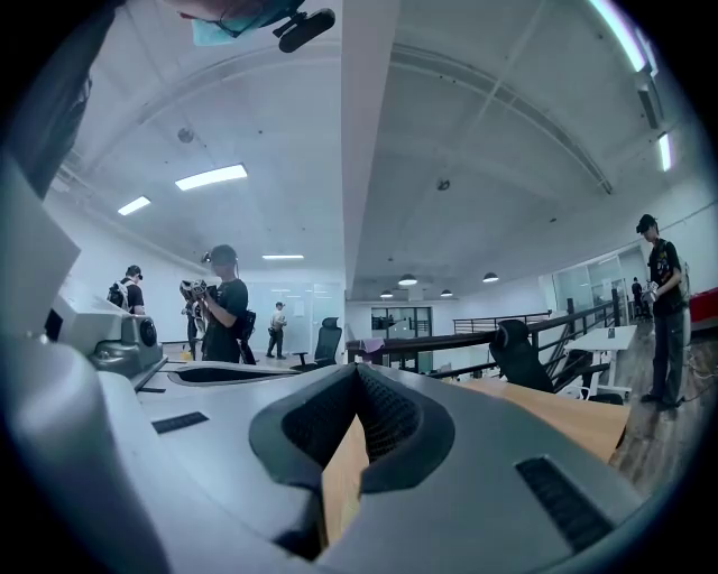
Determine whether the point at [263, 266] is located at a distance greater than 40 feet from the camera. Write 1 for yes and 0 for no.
0
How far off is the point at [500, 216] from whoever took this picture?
10.7 feet
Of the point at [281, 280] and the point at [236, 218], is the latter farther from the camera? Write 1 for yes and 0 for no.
0
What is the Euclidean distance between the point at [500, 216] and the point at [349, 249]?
12.6 feet
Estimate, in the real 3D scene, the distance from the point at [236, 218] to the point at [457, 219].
17.8 feet
